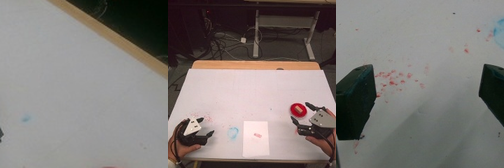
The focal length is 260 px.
> Which one is closer to the lens, the spot at (106, 101) or the spot at (147, 68), in this image?
The spot at (106, 101)
> What distance is there between the spot at (31, 32) and the spot at (147, 68)?
20.6cm
> Guess how far the spot at (149, 64) is from the lens.
50.9cm
> What is the Euclidean distance between the spot at (74, 74) and the spot at (137, 59)?
19.0cm
> I'd like the distance from the camera to the spot at (137, 59).
51.0cm
> Let me know the depth of the spot at (107, 99).
34.8cm
> what depth is the spot at (74, 74) at
36.4cm
> Give me the range from the camera to the spot at (31, 32).
41.2cm
